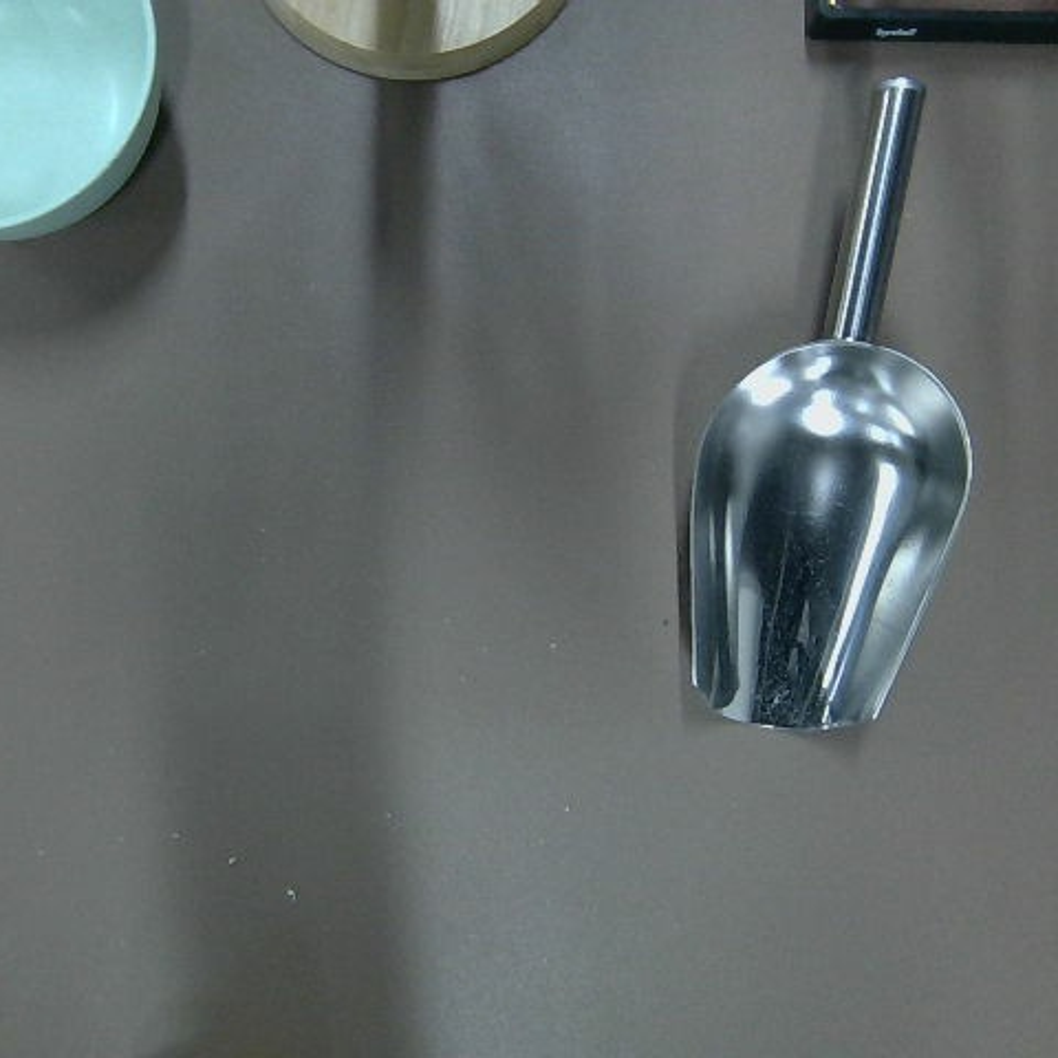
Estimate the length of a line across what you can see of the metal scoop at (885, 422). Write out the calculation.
Actual size: about 8.0 cm
Edges: (752, 373), (971, 454)
Size in the image = sqrt((971 - 752)^2 + (454 - 373)^2) = 233 px
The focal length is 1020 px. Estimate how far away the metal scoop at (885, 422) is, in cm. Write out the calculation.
Depth = focal length * actual size / size in the image = 1020 * 8.0 / 233 = 35.0 cm
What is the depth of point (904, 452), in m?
0.362
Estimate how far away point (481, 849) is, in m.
0.398
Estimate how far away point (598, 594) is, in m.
0.402
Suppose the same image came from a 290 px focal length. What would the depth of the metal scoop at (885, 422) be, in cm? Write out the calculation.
Depth = focal length * actual size / size in the image = 290 * 8.0 / 233 = 10.0 cm
